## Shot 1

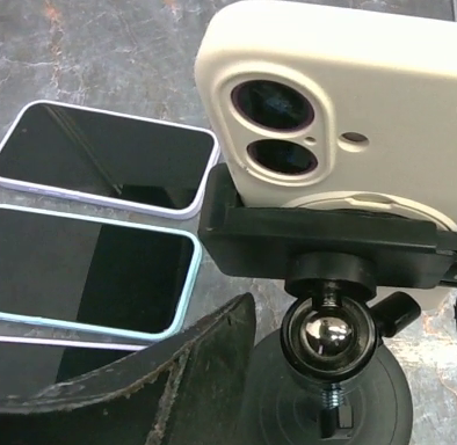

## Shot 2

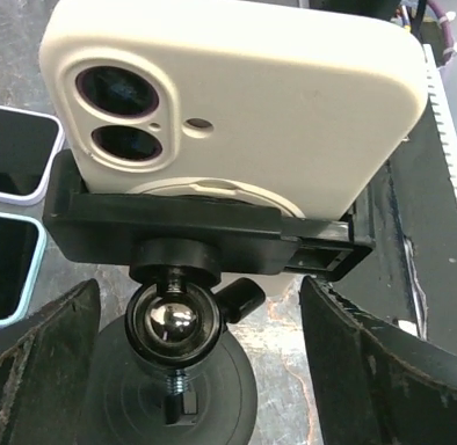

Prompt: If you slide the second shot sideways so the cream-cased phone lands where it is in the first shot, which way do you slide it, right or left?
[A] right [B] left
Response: A

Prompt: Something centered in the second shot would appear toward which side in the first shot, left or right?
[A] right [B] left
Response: A

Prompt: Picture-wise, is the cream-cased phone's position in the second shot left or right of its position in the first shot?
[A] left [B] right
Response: A

